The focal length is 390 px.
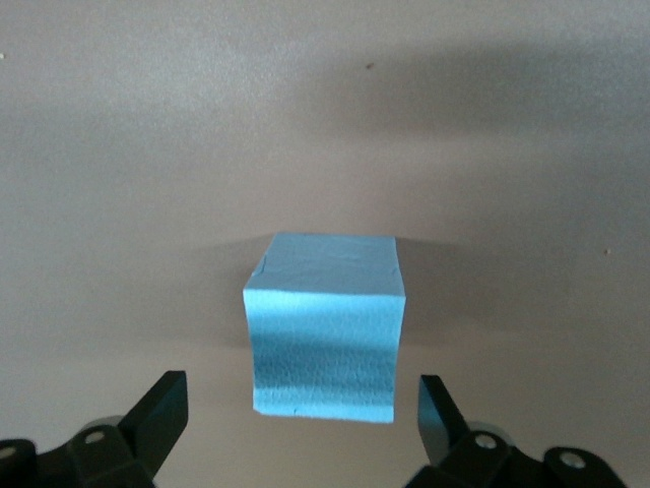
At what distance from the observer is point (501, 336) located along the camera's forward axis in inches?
8.01

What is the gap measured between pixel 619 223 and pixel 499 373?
9.5cm

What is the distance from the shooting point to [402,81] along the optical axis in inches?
6.46

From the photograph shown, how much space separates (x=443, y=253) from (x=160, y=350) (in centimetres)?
16.6

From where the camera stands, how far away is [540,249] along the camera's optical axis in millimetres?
185

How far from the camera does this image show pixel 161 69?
6.72 inches

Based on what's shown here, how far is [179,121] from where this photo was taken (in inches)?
7.02

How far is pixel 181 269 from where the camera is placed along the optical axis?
0.676ft

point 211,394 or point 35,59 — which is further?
point 211,394

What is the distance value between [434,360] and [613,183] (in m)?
0.119

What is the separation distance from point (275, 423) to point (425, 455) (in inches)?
3.66

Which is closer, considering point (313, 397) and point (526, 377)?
point (313, 397)

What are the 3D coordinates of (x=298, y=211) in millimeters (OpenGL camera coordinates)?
(-14, 17, -189)

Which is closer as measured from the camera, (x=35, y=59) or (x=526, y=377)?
(x=35, y=59)

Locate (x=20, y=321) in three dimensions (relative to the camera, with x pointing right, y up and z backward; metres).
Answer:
(-0.180, -0.043, -0.228)

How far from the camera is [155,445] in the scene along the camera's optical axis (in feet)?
0.405

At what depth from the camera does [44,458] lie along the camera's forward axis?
103 millimetres

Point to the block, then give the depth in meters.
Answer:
(325, 341), 0.141 meters
